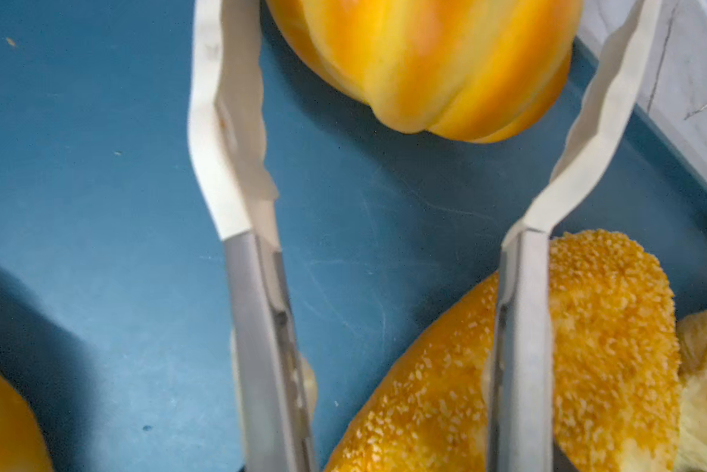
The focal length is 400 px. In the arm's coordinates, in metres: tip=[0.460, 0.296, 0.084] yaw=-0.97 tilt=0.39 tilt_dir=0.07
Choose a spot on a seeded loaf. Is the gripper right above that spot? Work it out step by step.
Seeded loaf: pixel (402, 452)
Spot straight below the gripper: (372, 343)
Offset right in the picture ≈ 0.003 m
Offset up in the picture ≈ -0.017 m
Picture right, in the arm's axes = (cos(yaw), sin(yaw)) = (cos(-0.97), sin(-0.97)) = (0.565, -0.825)
Picture up, in the arm's axes = (-sin(yaw), cos(yaw)) = (0.825, 0.565)
Move = offset right × picture right + offset up × picture up = 0.003 × (0.565, -0.825) + (-0.017) × (0.825, 0.565) = (-0.012, -0.012) m
Goal = tip + move = (0.460, 0.296) + (-0.012, -0.012) = (0.448, 0.284) m
Distance to move = √((-0.012)² + (-0.012)²) = 0.017 m
Lined up (within 0.02 m)? 0.017 < 0.02, so yes
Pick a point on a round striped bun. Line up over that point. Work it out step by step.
Round striped bun: pixel (421, 0)
Spot straight below the gripper: (372, 343)
Offset right in the picture ≈ 0.005 m
Offset up in the picture ≈ 0.094 m
Picture right, in the arm's axes = (cos(yaw), sin(yaw)) = (cos(-0.97), sin(-0.97)) = (0.565, -0.825)
Picture up, in the arm's axes = (-sin(yaw), cos(yaw)) = (0.825, 0.565)
Move = offset right × picture right + offset up × picture up = 0.005 × (0.565, -0.825) + 0.094 × (0.825, 0.565) = (0.080, 0.049) m
Goal = tip + move = (0.460, 0.296) + (0.080, 0.049) = (0.540, 0.345) m
Distance to move = √(0.080² + 0.049²) = 0.094 m
Lined up before the move (within 0.02 m)? 0.094 ≥ 0.02, so no
